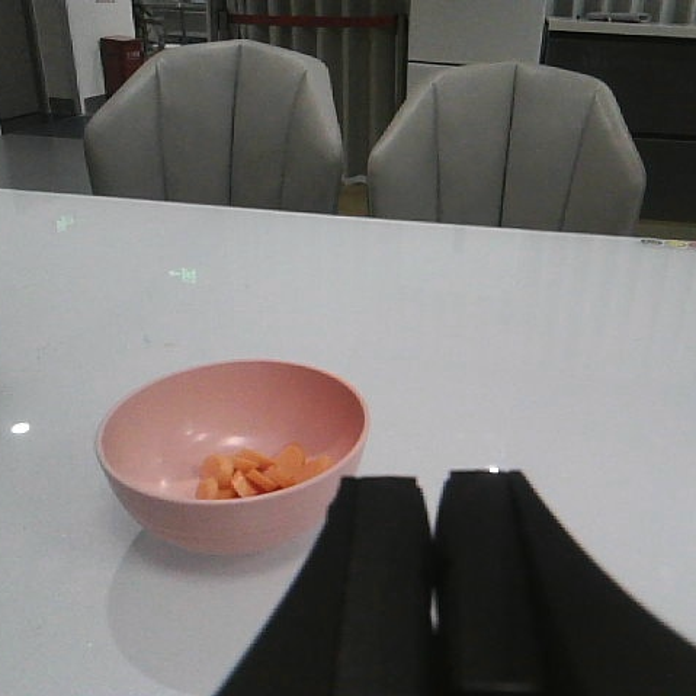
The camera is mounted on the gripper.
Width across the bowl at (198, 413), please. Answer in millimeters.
around 122 millimeters
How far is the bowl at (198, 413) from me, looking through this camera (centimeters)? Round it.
around 41 centimeters
